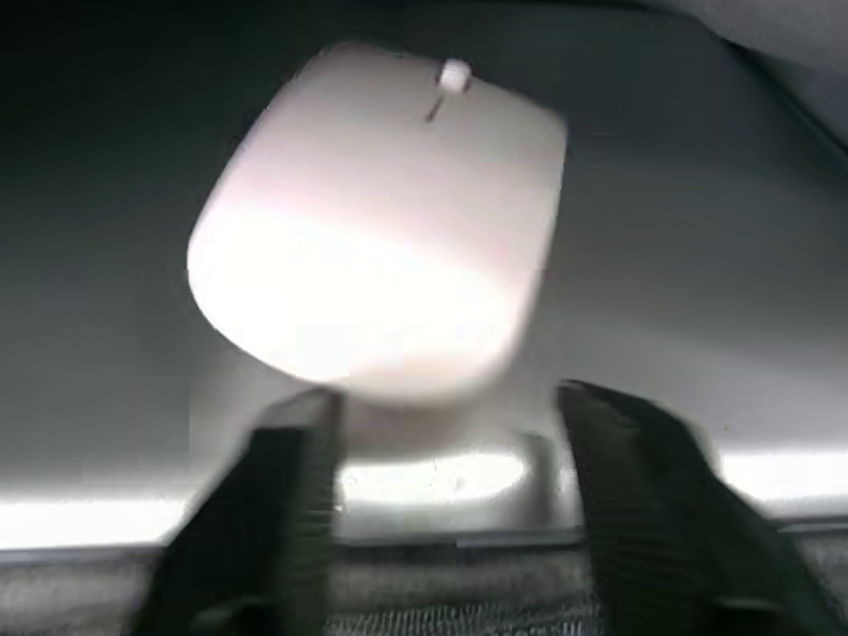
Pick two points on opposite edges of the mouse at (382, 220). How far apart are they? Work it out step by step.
Real size ~ 5.3 cm
Edge pixels: (221, 176), (543, 265)
Size in the image = sqrt((543 - 221)**2 + (265 - 176)**2) = 334 px
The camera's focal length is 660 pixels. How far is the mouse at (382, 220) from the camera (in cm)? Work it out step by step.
Depth = focal length * real size / size in the image = 660 * 5.3 / 334 = 10.5 cm
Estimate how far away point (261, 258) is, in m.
0.098
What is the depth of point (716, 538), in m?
0.064
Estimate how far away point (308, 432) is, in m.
0.080
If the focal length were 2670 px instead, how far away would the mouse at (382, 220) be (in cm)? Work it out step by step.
Depth = focal length * real size / size in the image = 2670 * 5.3 / 334 = 42.4 cm
